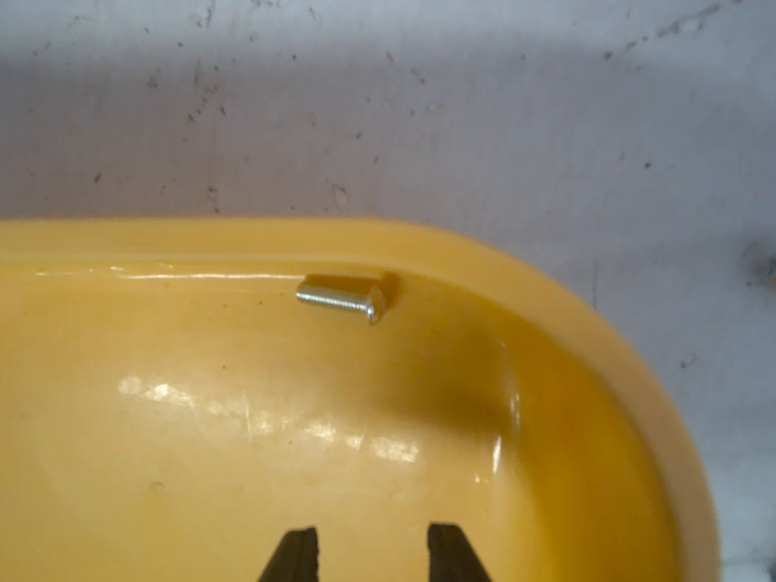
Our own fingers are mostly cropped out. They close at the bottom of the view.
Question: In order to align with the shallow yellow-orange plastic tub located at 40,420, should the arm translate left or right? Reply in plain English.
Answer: The shallow yellow-orange plastic tub located at 40,420 lies to the gripper's left.

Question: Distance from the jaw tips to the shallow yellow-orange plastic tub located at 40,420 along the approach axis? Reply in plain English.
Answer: The axial distance from the jaws to the shallow yellow-orange plastic tub located at 40,420 is 2.0 inches.

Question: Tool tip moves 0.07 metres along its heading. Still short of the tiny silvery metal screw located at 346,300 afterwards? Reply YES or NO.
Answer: NO

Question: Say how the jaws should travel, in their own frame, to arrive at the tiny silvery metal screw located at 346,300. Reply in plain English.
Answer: Measured from the fingertips in gripper coordinates, the tiny silvery metal screw located at 346,300 lies 0.3 inches left, 1.2 inches up and 1.9 inches forward.

